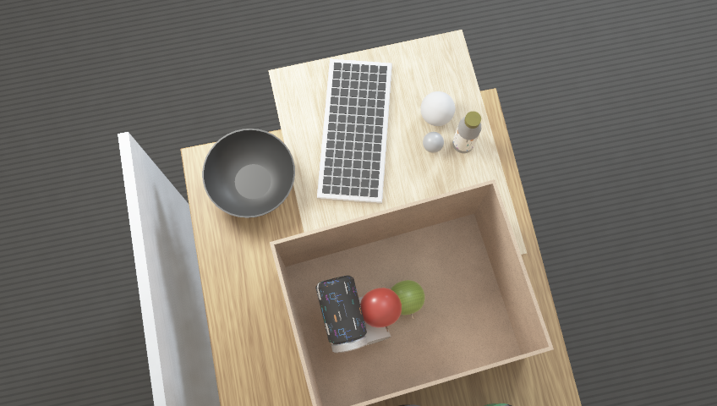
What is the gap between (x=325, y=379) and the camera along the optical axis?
1.46 meters

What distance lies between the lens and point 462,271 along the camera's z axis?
4.949ft

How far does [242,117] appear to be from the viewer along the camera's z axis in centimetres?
249.1

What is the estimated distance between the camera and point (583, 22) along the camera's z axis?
2579mm

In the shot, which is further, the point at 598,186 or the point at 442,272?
the point at 598,186

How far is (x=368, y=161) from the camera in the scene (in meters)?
1.55

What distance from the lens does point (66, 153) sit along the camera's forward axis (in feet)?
8.07

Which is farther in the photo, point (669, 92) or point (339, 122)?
point (669, 92)

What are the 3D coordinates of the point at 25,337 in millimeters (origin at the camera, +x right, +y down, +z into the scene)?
(-996, 404, 2313)

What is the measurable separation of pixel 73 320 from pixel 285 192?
114.2cm

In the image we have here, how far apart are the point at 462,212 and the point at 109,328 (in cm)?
130.8

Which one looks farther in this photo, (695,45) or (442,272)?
(695,45)

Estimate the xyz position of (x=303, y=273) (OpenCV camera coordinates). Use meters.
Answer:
(-0.108, 0.138, 1.506)

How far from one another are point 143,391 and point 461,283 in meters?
1.20

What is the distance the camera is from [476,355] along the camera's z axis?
1.47 m

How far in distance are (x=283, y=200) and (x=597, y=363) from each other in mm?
1277

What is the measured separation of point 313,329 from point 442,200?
14.32 inches

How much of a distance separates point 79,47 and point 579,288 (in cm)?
178.2

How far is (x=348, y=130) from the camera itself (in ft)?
5.14

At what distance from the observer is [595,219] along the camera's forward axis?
2.41m

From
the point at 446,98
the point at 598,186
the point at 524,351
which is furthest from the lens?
the point at 598,186

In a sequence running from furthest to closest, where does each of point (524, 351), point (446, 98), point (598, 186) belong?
point (598, 186), point (446, 98), point (524, 351)

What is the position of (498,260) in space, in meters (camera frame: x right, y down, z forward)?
(0.261, 0.106, 1.441)
